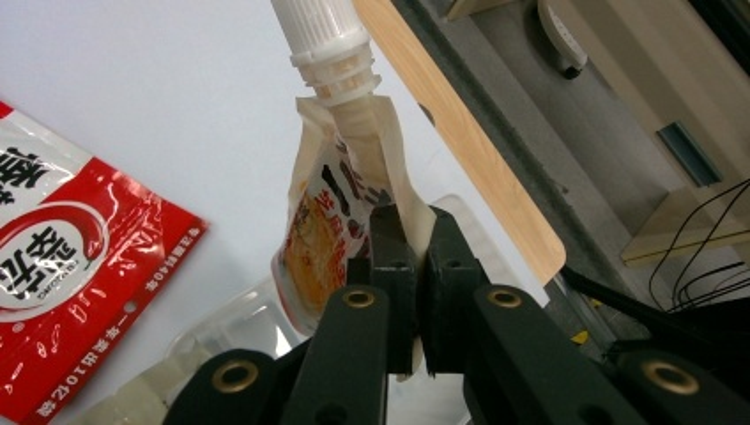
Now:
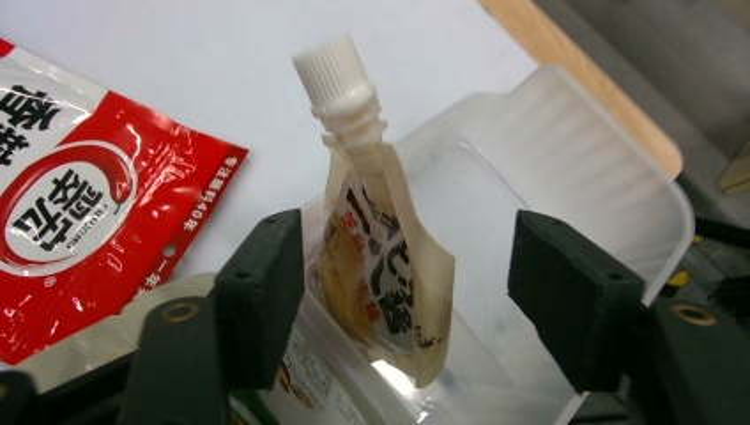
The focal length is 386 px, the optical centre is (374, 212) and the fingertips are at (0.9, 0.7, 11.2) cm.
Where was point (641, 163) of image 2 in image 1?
[511, 276]
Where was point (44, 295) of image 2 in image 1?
[12, 339]
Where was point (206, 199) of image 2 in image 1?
[168, 263]
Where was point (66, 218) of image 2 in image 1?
[40, 270]
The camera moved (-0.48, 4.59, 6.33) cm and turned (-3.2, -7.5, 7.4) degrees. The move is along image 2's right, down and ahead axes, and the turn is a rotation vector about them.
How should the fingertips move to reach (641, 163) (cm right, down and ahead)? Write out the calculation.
In image 1: (511, 276)
Lens distortion: small
Without the rotation = (511, 276) rotated by (3.2, 7.5, -7.4) degrees = (576, 235)
Shift in y = 235 - 163 = 72 px
Pixels from centre = 235 - 212 = 23 px
Depth = (focal length * move down - pixels from centre * move ahead) / shift = (386 * 4.59 - 23 * 6.33) / 72 = (1771.74 - 145.59) / 72 = 1626.15 / 72 = 22.6 cm
Right of the camera = (x - centre x) * depth / focal length = (641 - 374) * 22.6 / 386 = 15.6 cm
Down from the camera = (y - centre y) * depth / focal length = (163 - 212) * 22.6 / 386 = -2.9 cm
From the fingertips = (right, down, depth) - fingertips = (15.6, -2.9, 22.6) - (0.9, 0.7, 11.2) = (14.7, -3.6, 11.4) cm
Would the fingertips close on that exact spot? no
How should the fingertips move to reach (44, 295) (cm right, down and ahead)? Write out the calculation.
In image 1: (12, 339)
Lens distortion: small
Without the rotation = (12, 339) rotated by (3.2, 7.5, -7.4) degrees = (117, 341)
Shift in x = 117 - 44 = 73 px
Pixels from centre = 117 - 374 = -257 px
Depth = (focal length * move right - pixels from centre * move ahead) / shift = (386 * (-0.48) - (-257) * 6.33) / 73 = (-185.28 - (-1626.81)) / 73 = 1441.53 / 73 = 19.7 cm
Right of the camera: about -17.0 cm
Down from the camera: about 4.3 cm
From the fingertips = (right, down, depth) - fingertips = (-17.0, 4.3, 19.7) - (0.9, 0.7, 11.2) = (-17.9, 3.6, 8.5) cm
Would the fingertips close on that exact spot? no
